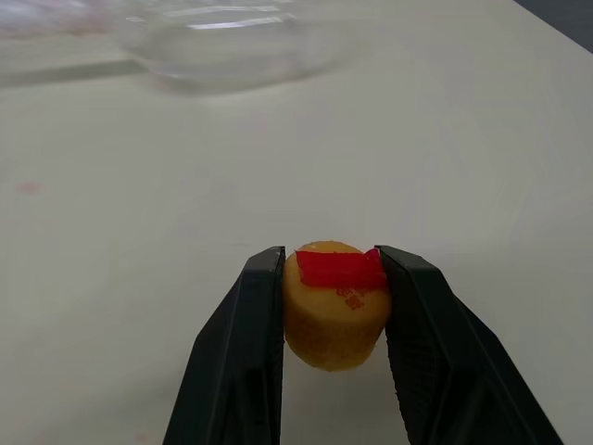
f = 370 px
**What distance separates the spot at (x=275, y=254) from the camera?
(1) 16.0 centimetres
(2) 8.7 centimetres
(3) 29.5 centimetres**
(2)

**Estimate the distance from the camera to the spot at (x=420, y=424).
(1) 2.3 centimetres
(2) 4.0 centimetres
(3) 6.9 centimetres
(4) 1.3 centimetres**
(3)

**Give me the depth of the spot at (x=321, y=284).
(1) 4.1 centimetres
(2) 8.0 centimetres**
(2)

